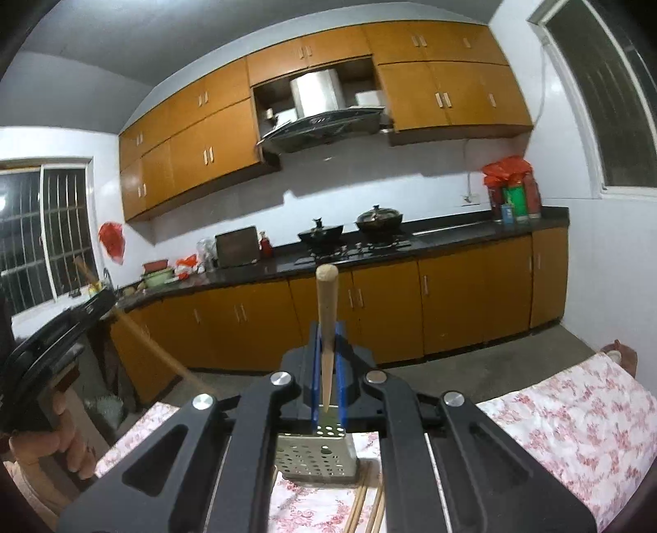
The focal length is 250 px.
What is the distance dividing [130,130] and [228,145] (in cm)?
135.4

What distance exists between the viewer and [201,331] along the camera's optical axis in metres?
1.699

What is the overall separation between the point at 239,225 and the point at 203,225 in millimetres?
409

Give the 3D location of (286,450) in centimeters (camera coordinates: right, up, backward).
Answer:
(-5.7, -25.6, -28.2)

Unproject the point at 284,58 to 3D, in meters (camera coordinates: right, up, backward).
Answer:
(-0.307, 1.529, -1.354)

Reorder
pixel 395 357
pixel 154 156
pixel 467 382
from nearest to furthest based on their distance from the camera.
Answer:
1. pixel 467 382
2. pixel 395 357
3. pixel 154 156

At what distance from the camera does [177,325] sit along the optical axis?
5.708ft

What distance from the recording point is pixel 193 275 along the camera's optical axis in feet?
6.709

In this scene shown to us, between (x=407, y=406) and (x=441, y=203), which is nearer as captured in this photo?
(x=407, y=406)

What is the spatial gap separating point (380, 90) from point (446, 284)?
1.388 metres

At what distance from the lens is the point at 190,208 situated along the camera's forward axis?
7.019 feet

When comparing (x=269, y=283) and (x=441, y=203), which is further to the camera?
(x=441, y=203)

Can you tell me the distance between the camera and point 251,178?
193.8 cm

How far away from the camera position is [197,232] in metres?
2.169

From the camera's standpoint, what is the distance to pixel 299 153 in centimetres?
187.3

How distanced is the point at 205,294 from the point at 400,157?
175.8 centimetres

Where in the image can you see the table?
(575, 414)

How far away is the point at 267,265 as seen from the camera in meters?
1.788
